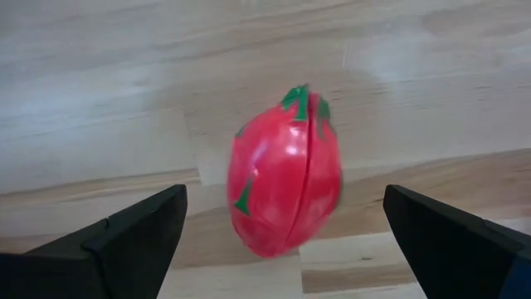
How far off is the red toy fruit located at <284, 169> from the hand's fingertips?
2.0 centimeters, roughly.
